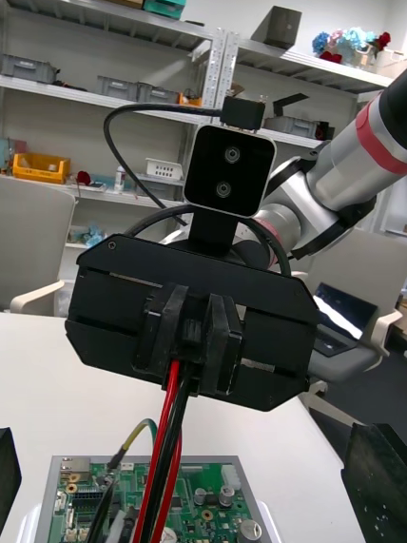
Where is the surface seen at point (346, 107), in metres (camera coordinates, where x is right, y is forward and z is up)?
(1.224, 3.209, 1.404)

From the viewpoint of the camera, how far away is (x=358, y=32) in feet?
8.88

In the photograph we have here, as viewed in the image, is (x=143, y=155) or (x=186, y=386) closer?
(x=186, y=386)

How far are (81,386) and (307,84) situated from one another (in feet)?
10.35

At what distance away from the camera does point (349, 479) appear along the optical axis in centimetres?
10.4

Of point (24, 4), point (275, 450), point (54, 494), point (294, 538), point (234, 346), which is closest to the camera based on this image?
point (234, 346)

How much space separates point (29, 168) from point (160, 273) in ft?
8.50

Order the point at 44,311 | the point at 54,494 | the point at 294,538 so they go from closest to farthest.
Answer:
the point at 54,494 → the point at 294,538 → the point at 44,311

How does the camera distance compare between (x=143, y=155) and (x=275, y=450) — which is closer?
(x=275, y=450)

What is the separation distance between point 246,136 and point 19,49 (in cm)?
303.6

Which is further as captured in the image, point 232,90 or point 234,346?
point 232,90

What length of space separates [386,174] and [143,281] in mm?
234

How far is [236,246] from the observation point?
0.792ft

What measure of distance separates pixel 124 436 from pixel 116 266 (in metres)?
0.51

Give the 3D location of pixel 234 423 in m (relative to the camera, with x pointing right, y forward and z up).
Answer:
(0.056, 0.686, -0.279)

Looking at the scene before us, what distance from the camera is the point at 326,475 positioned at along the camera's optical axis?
608 mm

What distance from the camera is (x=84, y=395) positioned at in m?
0.67

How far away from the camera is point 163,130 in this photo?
282.2 cm

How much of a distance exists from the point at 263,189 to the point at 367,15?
12.506 ft

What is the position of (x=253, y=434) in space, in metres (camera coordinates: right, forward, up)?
(0.089, 0.668, -0.291)

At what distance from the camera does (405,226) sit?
9.965ft

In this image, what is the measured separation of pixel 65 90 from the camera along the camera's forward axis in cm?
220.4

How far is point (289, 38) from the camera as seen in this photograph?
2.50 meters
